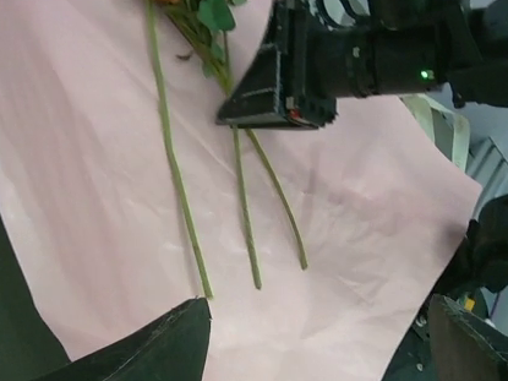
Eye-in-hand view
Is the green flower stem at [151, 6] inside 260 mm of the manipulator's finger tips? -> Nope.
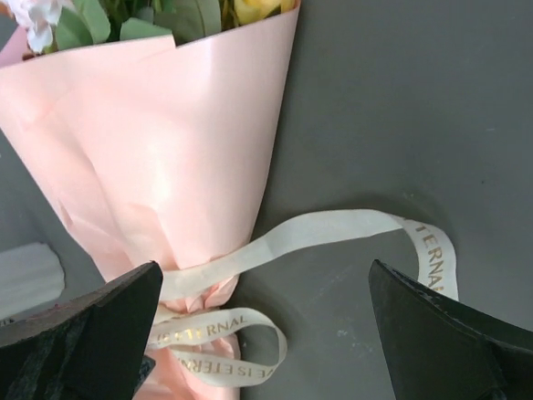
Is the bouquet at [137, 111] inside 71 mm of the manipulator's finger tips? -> Nope.
